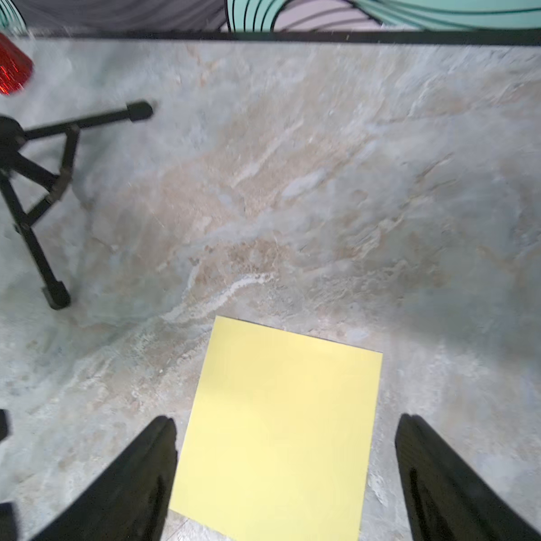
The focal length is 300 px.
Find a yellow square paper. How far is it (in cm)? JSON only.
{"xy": [272, 463], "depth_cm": 18.8}
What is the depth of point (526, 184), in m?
0.192
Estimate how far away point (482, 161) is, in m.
0.202
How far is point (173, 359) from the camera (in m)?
0.228
